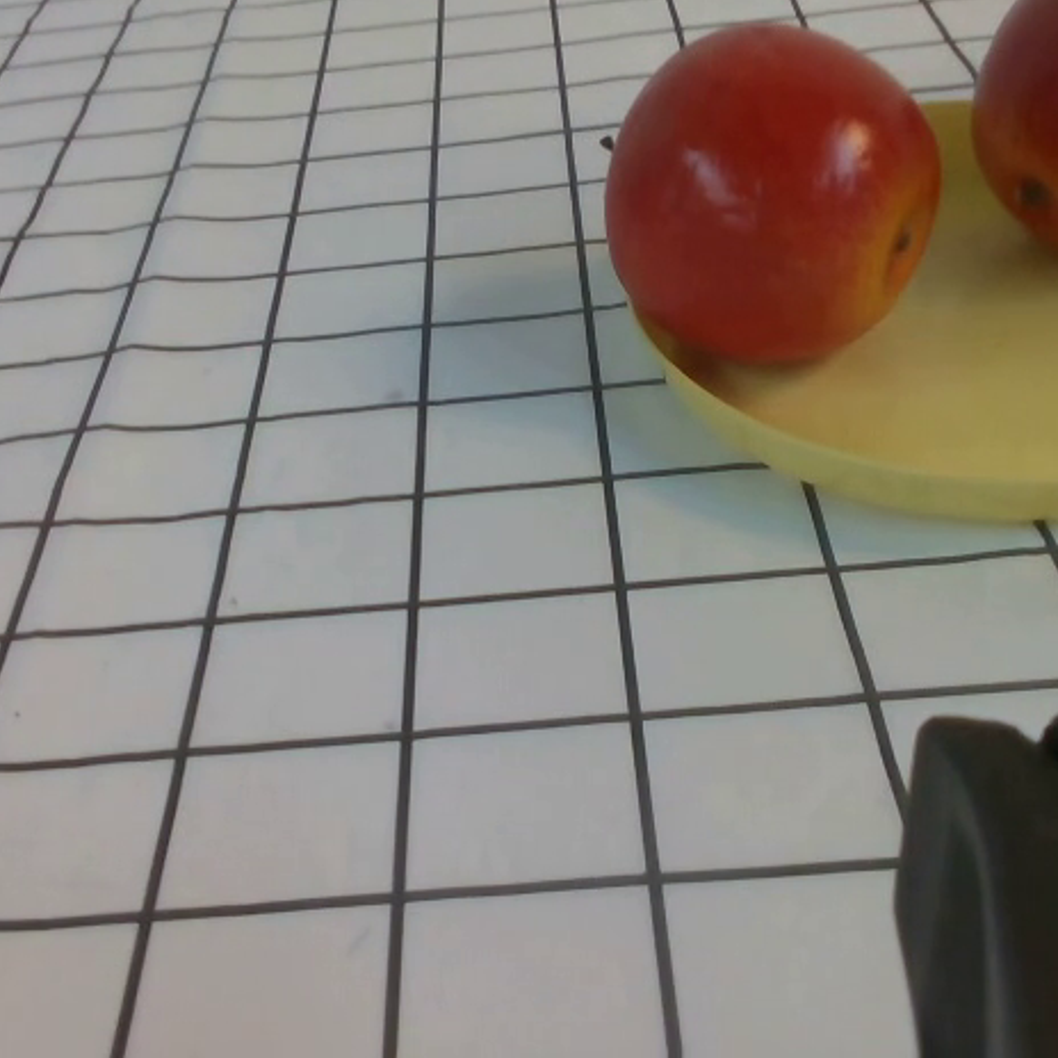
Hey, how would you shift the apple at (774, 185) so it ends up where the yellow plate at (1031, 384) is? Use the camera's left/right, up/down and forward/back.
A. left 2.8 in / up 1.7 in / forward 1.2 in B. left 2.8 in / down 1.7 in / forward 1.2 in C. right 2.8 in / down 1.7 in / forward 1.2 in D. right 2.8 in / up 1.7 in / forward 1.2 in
C

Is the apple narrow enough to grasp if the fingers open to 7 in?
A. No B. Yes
B

